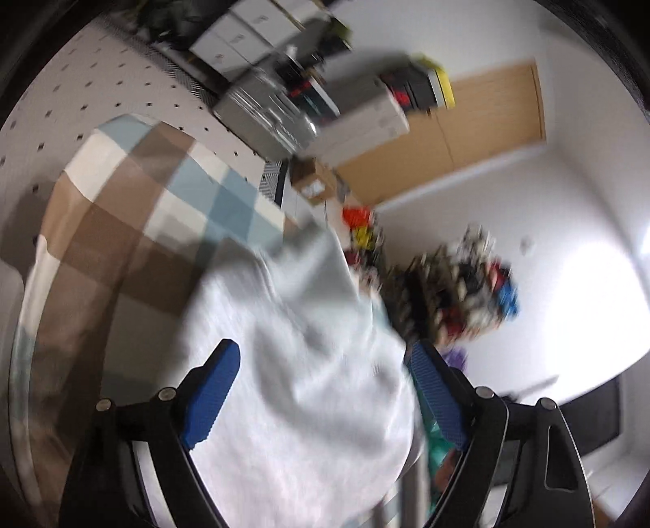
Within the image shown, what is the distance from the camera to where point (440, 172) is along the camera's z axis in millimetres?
1992

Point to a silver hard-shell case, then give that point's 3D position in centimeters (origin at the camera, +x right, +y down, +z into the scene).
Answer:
(264, 110), at (-24.9, -71.8, 88.0)

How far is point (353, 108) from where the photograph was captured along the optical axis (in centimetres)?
106.6

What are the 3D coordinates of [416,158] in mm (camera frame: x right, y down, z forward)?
(804, -1023, 1871)

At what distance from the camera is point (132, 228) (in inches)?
6.65

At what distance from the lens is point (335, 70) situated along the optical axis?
4.036 ft

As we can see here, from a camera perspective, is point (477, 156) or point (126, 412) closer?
point (126, 412)

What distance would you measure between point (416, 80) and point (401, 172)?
1.060 m

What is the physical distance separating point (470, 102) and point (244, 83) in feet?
5.471

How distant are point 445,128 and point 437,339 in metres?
1.614

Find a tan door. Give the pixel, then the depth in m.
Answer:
(479,122), 1.475 m

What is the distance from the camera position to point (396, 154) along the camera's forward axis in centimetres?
184.6

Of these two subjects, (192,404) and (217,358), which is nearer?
(192,404)

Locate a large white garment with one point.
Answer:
(309, 366)

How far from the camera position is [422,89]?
102.3 centimetres

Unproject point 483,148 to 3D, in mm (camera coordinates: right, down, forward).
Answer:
(1453, -1169, 1699)

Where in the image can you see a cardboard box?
[313,183]

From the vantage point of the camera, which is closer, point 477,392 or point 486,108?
point 477,392

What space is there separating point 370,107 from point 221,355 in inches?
53.05

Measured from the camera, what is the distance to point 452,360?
1258 millimetres

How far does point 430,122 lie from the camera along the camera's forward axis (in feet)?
5.073
